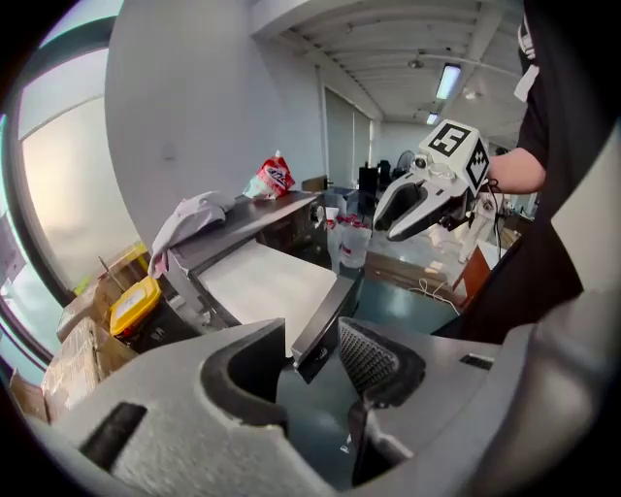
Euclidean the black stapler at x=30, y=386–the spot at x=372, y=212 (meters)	Not visible
pixel of the cloth	x=193, y=210
the spot at x=380, y=120 farther than the spot at x=275, y=177 by (meters)	3.18
camera range to the spot at x=363, y=125 (meters)	3.40
